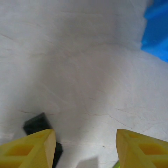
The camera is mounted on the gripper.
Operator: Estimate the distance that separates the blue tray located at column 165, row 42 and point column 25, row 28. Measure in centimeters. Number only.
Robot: 18.3
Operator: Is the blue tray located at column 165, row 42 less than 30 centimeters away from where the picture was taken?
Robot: Yes
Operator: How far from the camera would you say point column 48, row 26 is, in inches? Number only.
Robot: 7.6
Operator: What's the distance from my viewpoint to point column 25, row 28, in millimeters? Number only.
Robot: 184
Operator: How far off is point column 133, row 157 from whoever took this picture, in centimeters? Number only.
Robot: 6.4
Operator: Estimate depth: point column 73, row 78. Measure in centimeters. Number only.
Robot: 21.1
